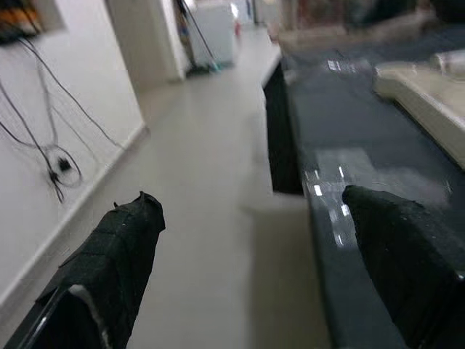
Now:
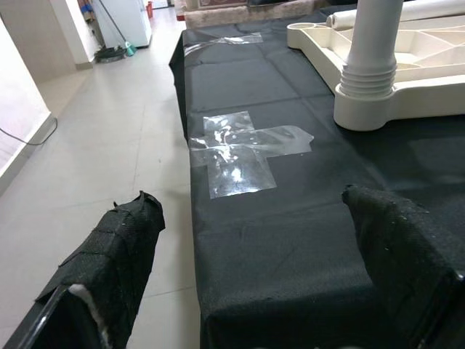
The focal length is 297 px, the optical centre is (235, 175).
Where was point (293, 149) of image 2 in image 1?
[425, 197]
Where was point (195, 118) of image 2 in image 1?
[307, 151]
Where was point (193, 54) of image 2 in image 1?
[295, 80]
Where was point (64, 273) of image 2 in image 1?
on the gripper
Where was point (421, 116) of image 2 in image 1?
out of view
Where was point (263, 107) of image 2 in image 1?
[381, 144]
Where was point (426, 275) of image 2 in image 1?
on the gripper
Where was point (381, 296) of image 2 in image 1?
on the gripper
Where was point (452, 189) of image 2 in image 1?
out of view
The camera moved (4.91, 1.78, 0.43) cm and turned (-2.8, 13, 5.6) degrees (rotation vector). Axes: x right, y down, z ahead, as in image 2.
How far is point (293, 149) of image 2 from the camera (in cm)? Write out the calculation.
Match in image 1: (425, 197)
Lens distortion: small
Without the rotation = (425, 197) rotated by (2.8, -13, -5.6) degrees = (341, 167)
Shift in x = 341 - 293 = 48 px
Pixels from centre = 341 - 235 = 106 px
Depth = (focal length * move right - pixels from centre * move ahead) / shift = (297 * 4.91 - 106 * 0.43) / 48 = (1458.27 - 45.58) / 48 = 1412.69 / 48 = 29.4 cm
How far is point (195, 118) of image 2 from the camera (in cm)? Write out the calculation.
Match in image 1: (307, 151)
Lens distortion: small
Without the rotation = (307, 151) rotated by (2.8, -13, -5.6) degrees = (235, 134)
Shift in x = 235 - 195 = 40 px
Pixels from centre = 235 - 235 = 0 px
Depth = (focal length * move right - pixels from centre * move ahead) / shift = (297 * 4.91 - 0 * 0.43) / 40 = (1458.27 - 0) / 40 = 1458.27 / 40 = 36.5 cm
